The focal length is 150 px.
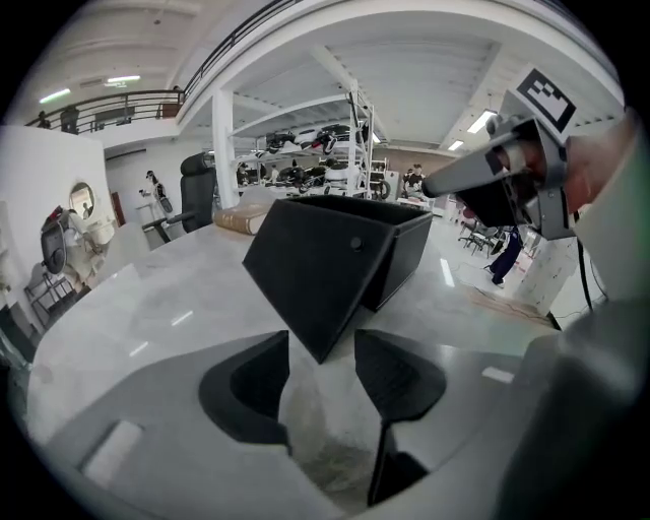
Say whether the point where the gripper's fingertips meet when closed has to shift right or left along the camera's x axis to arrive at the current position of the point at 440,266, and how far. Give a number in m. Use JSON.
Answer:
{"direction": "right", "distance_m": 0.207}

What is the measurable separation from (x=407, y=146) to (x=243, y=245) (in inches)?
269.24

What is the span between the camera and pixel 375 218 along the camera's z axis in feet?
0.814

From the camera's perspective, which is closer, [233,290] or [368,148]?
[233,290]

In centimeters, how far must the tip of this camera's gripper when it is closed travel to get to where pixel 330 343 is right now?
1.8

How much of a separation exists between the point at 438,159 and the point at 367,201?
6704 millimetres

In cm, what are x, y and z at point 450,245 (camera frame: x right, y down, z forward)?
(283.2, -25.6, 287.8)

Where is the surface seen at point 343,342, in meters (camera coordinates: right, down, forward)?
(0.018, 0.081, 0.132)

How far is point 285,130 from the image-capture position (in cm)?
188.6

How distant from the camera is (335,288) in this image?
0.419 feet

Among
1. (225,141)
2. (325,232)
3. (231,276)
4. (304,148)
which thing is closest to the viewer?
(325,232)

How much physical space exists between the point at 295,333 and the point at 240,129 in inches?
100.50

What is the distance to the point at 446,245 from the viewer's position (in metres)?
2.873

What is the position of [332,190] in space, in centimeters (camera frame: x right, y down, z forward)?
(7.8, -62.7, 138.2)

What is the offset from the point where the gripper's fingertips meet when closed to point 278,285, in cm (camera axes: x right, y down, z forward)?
(-6.1, -2.0, 6.2)

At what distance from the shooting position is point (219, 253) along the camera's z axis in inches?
11.20

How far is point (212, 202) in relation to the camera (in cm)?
104.3

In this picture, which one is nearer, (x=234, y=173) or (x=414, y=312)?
(x=414, y=312)

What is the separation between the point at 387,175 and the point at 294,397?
6691 millimetres

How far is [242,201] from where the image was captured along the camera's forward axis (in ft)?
4.185

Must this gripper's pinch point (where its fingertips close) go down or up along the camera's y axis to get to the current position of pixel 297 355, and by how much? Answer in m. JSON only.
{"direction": "down", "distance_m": 0.034}

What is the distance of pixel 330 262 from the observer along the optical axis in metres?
0.139

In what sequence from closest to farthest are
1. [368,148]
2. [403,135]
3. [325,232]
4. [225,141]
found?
[325,232]
[368,148]
[225,141]
[403,135]

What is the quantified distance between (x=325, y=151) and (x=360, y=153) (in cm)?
50.7

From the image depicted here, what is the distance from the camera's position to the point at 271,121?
1.426m

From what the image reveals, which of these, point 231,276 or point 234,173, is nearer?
point 231,276

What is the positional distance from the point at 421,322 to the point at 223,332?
21.3cm
